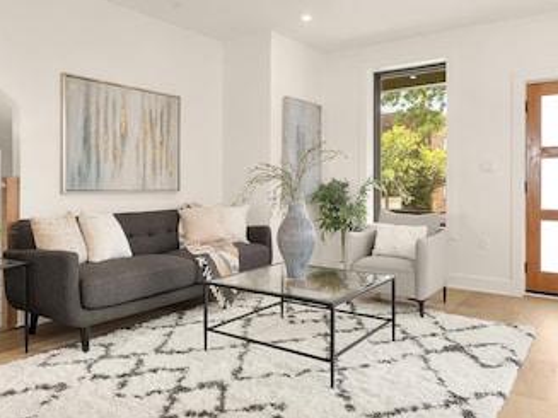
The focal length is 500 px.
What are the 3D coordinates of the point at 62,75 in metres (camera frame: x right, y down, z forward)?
(-1.67, -1.03, 3.76)

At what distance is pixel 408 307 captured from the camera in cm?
407

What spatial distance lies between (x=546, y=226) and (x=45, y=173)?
14.1 ft

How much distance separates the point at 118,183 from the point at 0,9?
5.08 ft

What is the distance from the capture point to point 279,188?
16.7 feet

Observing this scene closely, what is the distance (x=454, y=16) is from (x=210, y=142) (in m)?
2.58

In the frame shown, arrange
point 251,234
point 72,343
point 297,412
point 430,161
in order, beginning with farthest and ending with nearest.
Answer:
point 430,161
point 251,234
point 72,343
point 297,412

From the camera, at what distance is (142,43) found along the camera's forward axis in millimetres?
4407

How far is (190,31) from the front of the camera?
4.87 metres

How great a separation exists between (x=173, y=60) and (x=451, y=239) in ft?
10.5

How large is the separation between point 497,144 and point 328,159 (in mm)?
1760

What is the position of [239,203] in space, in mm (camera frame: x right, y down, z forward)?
(-404, -59, 5087)

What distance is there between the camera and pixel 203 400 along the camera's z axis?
236 cm

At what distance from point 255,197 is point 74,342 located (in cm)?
237

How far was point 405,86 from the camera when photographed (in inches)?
229

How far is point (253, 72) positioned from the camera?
16.5ft

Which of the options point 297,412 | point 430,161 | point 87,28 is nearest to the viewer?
point 297,412

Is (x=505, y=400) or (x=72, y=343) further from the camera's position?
(x=72, y=343)

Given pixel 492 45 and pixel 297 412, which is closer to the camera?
pixel 297 412

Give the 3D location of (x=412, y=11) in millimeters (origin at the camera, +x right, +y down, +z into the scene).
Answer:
(1157, -1735, 4387)

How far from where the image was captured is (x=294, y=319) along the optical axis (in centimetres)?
365

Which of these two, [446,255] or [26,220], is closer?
[26,220]

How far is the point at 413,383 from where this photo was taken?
8.47ft
